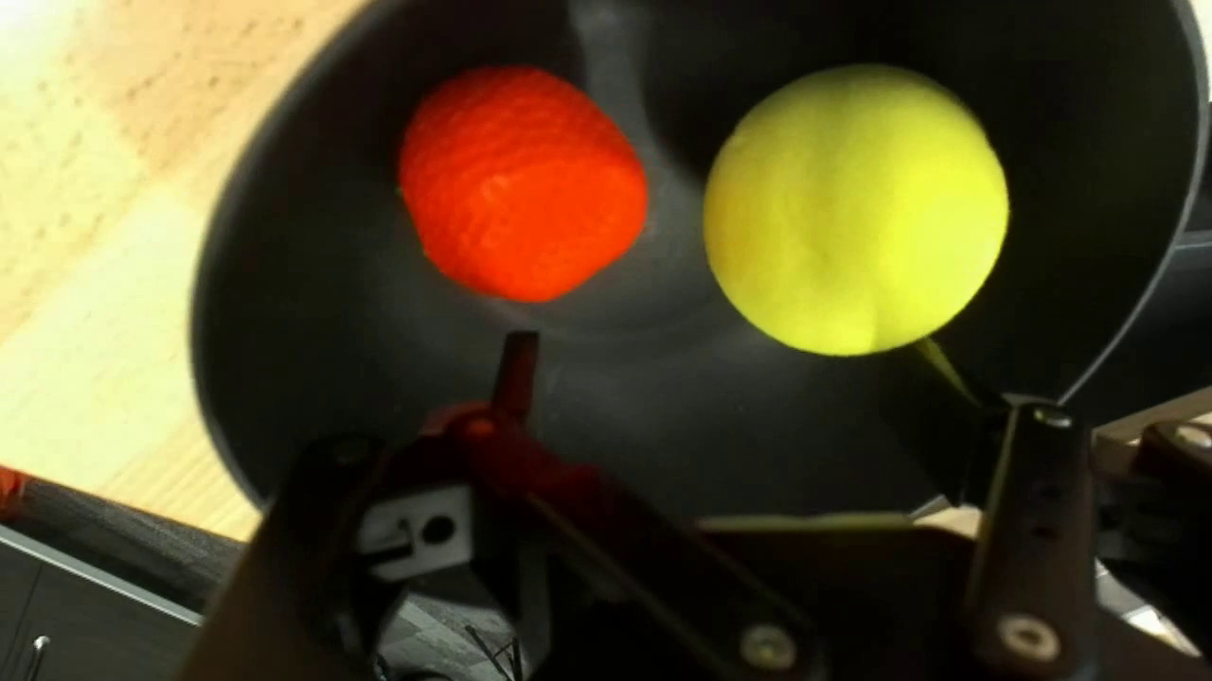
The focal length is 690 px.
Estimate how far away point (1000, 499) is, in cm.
8.8
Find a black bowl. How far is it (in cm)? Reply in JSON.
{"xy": [730, 422], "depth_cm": 20.4}
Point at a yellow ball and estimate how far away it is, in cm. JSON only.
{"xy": [856, 209], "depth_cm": 12.1}
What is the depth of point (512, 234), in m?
0.117
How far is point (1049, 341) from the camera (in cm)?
15.3
